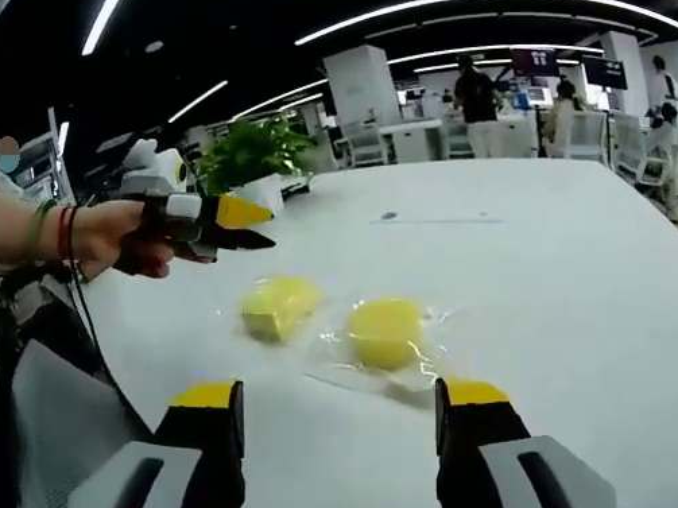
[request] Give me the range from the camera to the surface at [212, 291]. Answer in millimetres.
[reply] 533
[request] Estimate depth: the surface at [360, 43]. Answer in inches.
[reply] 182.4
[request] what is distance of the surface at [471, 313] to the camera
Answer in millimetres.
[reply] 308
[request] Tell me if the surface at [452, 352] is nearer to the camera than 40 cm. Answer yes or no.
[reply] Yes.
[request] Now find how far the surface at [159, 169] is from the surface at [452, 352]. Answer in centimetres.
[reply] 36.9
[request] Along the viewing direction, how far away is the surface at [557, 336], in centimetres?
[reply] 22.9
